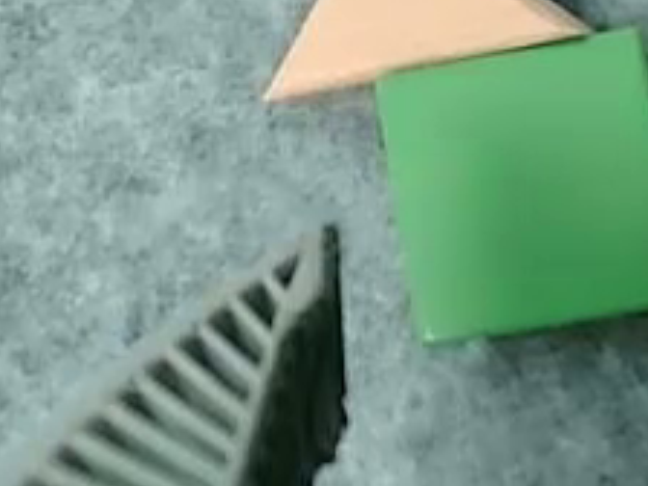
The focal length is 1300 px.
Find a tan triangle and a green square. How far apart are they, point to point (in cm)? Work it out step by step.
Tan triangle: at (406, 1), depth: about 15.6 cm
Green square: at (527, 154), depth: about 15.0 cm
Offset across the image: about 2.3 cm
Depth offset = 15.6 - 15.0 = 0.6 cm
Distance = sqrt(offset across the image^2 + depth offset^2) = sqrt(2.3^2 + 0.6^2) = 2.4 cm
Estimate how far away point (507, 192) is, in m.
0.149
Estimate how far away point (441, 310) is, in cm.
14.8
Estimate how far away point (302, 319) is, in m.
0.107
